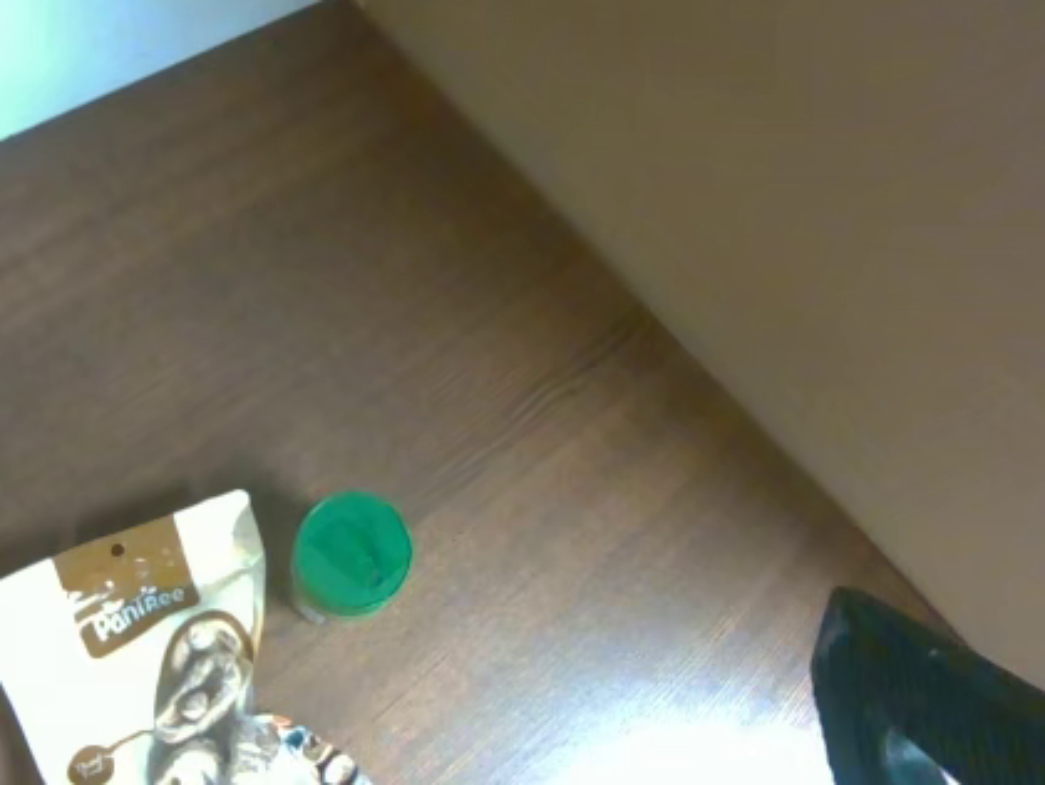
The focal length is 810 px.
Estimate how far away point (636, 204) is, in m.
0.622
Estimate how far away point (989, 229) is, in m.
0.436
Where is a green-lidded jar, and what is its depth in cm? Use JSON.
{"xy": [353, 540], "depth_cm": 45.3}
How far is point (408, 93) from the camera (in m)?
0.720
